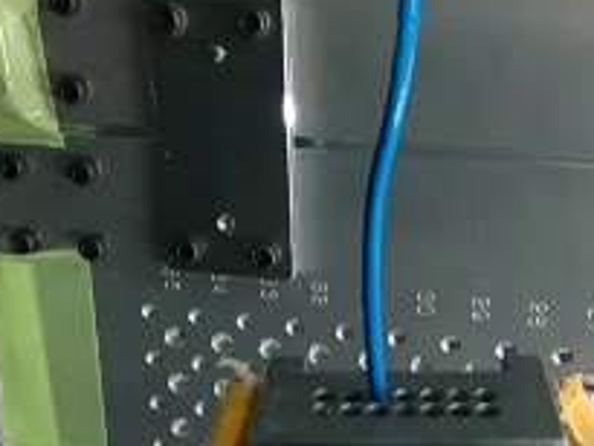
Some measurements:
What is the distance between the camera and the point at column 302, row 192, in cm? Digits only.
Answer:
31.4
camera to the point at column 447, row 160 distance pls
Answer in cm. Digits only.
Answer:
29.3
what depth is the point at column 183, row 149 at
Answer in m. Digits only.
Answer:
0.321
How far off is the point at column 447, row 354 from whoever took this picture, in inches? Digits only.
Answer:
12.3
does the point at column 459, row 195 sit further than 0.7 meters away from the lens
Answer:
Nope
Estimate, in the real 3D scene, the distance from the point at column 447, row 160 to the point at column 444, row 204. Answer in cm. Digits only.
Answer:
1.5
